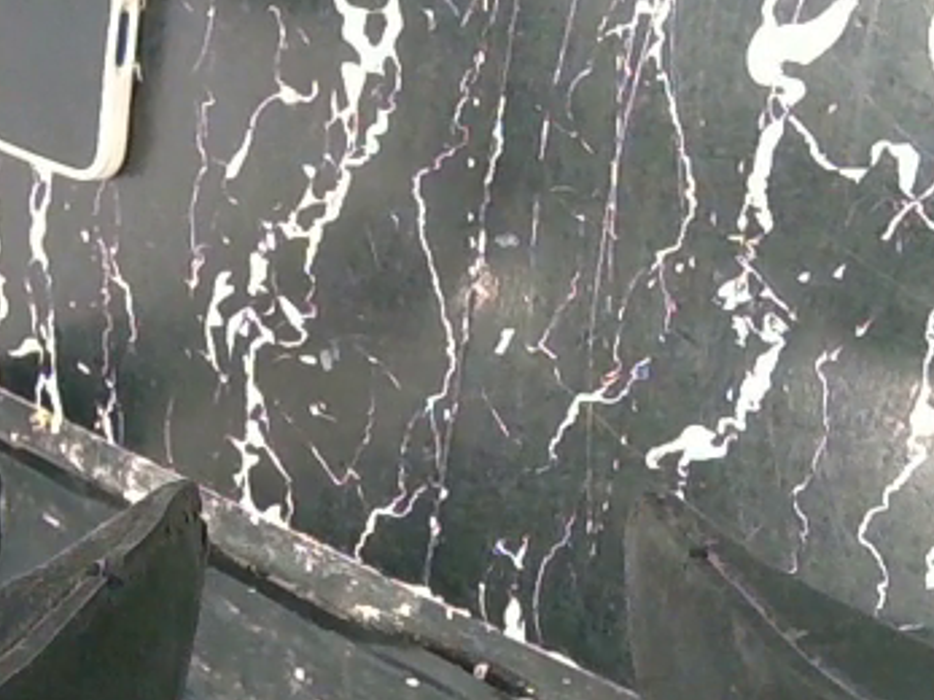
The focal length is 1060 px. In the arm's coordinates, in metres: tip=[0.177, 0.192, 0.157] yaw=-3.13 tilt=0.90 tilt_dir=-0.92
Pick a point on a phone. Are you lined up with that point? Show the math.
Phone: pixel (57, 25)
Where the gripper would land if lowered vertically: (762, 367)
Offset right in the picture ≈ -0.258 m
Offset up in the picture ≈ 0.101 m
Picture right, in the arm's axes = (cos(yaw), sin(yaw)) = (cos(-3.13), sin(-3.13)) = (-1.000, -0.012)
Picture up, in the arm's axes = (-sin(yaw), cos(yaw)) = (0.012, -1.000)
Move = offset right × picture right + offset up × picture up = -0.258 × (-1.000, -0.012) + 0.101 × (0.012, -1.000) = (0.259, -0.098) m
Goal = tip + move = (0.177, 0.192) + (0.259, -0.098) = (0.436, 0.094) m
Length of the move = √(0.259² + (-0.098)²) = 0.277 m
Lined up (within 0.02 m)? 0.277 ≥ 0.02, so no
